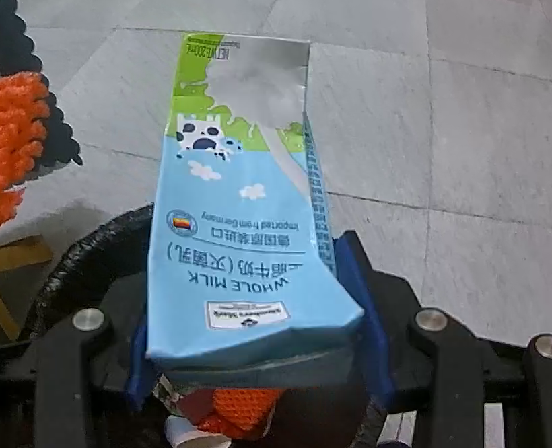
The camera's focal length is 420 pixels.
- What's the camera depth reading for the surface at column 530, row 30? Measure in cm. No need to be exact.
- 104 cm
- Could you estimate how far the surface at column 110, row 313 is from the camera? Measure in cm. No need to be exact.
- 8 cm
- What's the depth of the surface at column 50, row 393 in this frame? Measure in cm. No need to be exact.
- 6 cm
